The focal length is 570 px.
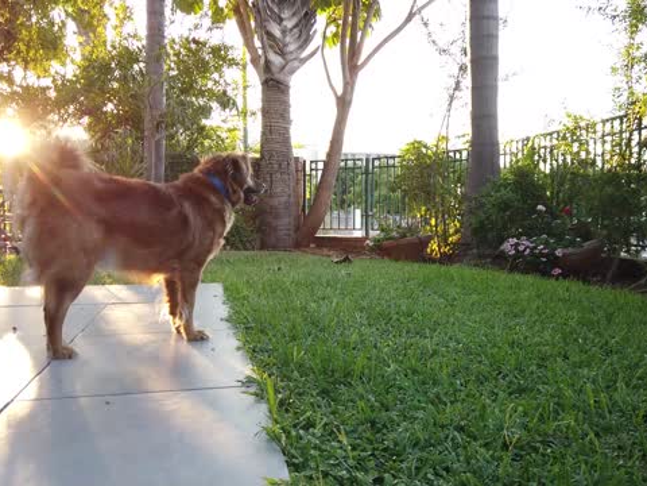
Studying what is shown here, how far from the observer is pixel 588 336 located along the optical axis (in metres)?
3.29

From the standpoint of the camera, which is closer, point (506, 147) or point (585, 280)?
point (585, 280)

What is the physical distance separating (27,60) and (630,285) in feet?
39.5

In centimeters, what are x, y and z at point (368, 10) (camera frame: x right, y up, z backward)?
(91, 464, -1134)

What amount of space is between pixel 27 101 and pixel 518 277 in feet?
33.6

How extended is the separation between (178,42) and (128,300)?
744 cm

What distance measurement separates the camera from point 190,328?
11.4ft

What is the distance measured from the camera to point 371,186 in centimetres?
1200

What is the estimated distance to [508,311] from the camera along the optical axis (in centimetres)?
408

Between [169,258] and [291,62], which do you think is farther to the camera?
[291,62]

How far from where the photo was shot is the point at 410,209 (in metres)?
9.98

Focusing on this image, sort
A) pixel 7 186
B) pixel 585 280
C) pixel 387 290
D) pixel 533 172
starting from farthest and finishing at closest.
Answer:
pixel 533 172, pixel 585 280, pixel 387 290, pixel 7 186

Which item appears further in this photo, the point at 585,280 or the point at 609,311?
the point at 585,280

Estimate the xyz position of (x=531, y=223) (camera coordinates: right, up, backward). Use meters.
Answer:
(2.63, 0.25, -7.07)

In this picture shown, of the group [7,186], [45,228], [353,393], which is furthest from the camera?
[7,186]

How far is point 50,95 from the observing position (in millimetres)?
11597

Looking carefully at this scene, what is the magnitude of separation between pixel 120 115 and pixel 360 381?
1003 centimetres

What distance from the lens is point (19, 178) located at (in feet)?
10.9

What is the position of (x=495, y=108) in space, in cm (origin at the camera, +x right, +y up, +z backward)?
(241, 188, -787)

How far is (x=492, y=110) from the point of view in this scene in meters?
7.86

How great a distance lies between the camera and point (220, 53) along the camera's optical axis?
10709 millimetres

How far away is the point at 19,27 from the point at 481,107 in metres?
8.96

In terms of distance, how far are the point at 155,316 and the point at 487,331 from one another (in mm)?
2365
